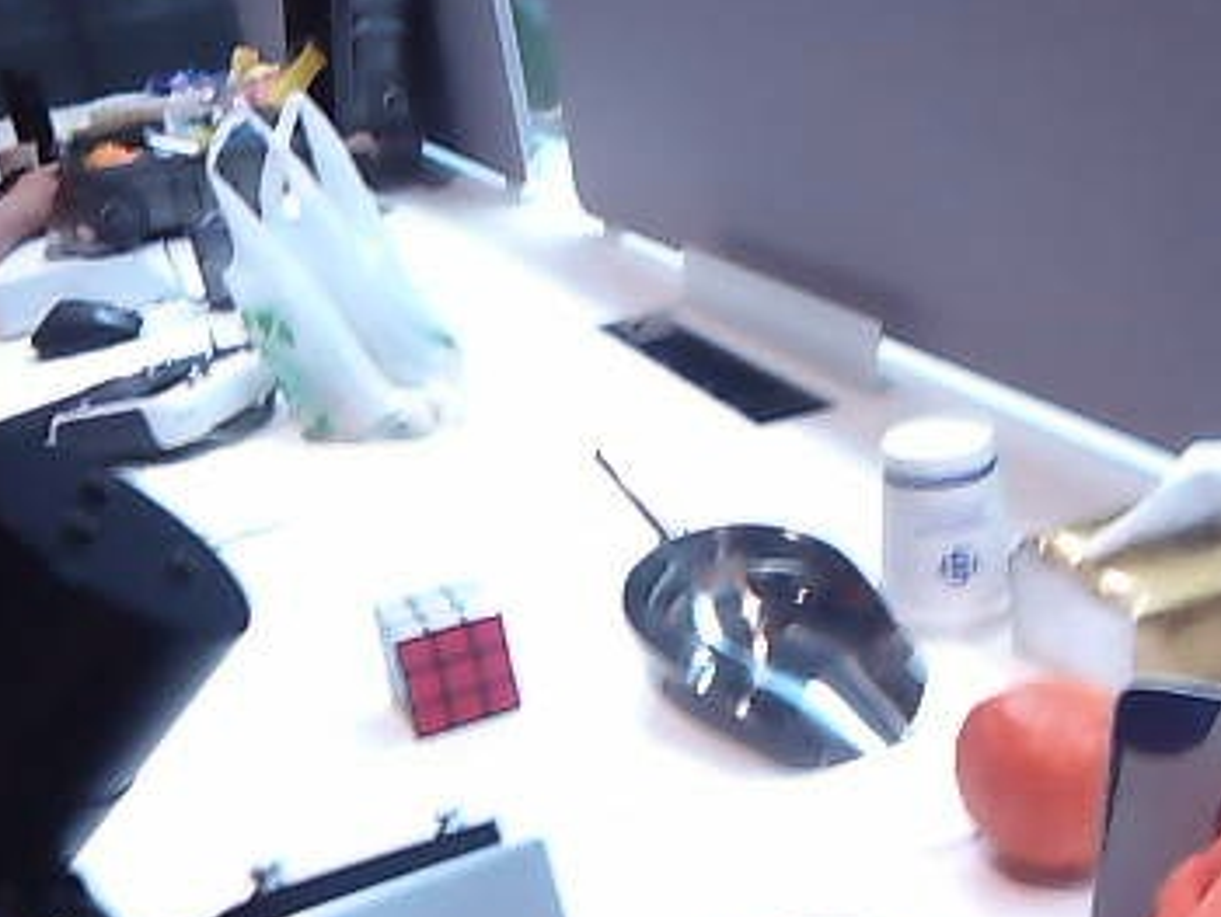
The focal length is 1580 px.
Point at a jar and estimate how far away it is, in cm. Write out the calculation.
Pixel: (940, 514)
Endpoints: (944, 419), (951, 635)
Size in the image = √((951 - 944)² + (635 - 419)²) = 216 px
Actual size ≈ 10.7 cm
Distance = focal length · actual size / size in the image = 1580 · 10.7 / 216 = 78.3 cm
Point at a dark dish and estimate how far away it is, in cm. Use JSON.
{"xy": [769, 639], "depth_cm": 76.3}
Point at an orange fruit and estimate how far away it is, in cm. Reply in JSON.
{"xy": [1030, 772], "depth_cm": 57.7}
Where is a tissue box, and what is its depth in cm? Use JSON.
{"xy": [1205, 584], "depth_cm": 67.8}
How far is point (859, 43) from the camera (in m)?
1.105
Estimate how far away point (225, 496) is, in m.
1.185
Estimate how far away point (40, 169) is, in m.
2.436
